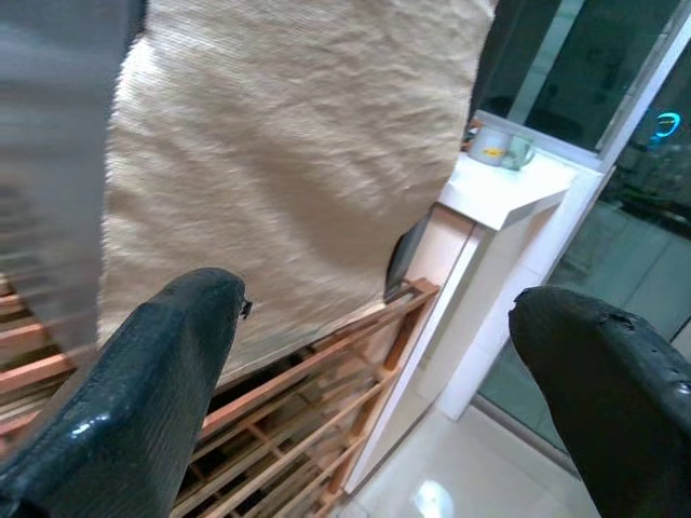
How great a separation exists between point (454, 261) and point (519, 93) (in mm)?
638

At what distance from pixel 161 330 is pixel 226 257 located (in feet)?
0.753

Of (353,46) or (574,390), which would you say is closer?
(574,390)

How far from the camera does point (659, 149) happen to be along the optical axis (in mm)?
1015

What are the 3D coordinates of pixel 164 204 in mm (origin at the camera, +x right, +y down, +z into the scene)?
(-98, -28, 240)

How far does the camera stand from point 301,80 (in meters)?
0.258

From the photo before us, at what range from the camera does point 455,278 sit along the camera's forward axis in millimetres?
712

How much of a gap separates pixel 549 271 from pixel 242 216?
0.989m

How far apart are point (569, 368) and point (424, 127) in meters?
0.330

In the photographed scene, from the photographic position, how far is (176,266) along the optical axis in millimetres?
265

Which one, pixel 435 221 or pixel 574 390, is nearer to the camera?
pixel 574 390

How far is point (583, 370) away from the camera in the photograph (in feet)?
0.253

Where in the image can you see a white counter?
(507, 189)

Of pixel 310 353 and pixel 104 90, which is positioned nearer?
pixel 104 90

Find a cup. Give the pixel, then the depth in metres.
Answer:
(499, 147), 0.938 metres

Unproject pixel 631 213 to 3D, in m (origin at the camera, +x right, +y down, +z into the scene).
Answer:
(0.713, -0.104, 1.071)

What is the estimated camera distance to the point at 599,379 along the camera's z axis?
2.86 inches

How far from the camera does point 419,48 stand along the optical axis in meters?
0.325

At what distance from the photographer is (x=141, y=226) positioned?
239 millimetres
